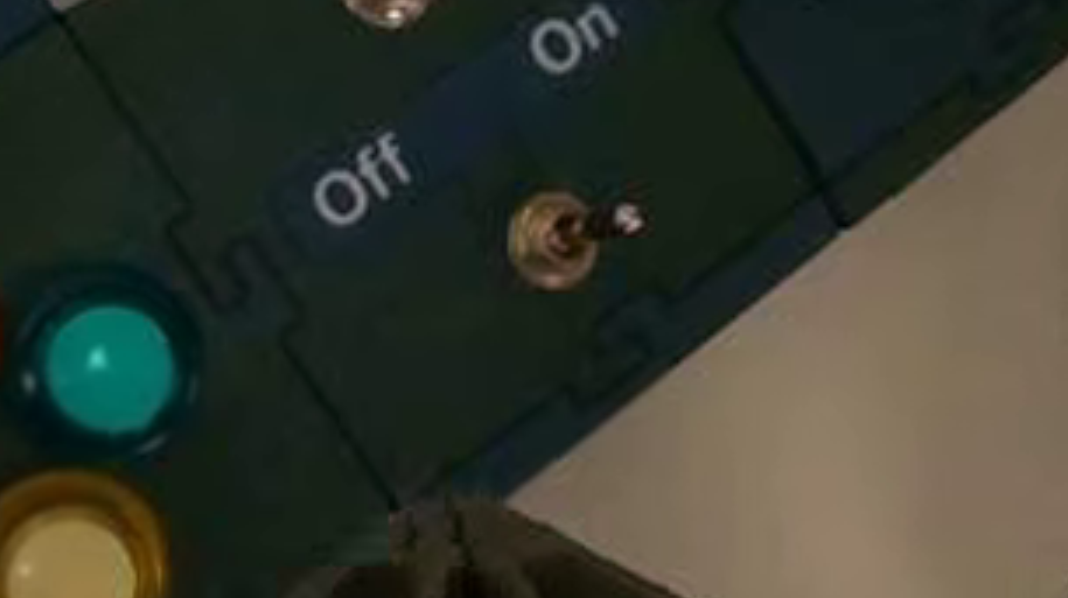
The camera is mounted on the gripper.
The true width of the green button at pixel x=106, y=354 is 2.1 centimetres.
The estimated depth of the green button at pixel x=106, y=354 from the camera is 23.5 centimetres.
